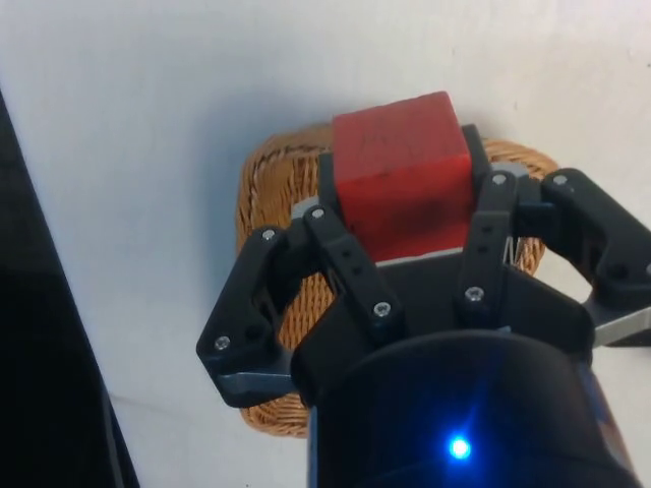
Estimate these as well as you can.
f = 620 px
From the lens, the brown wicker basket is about 40 centimetres away.
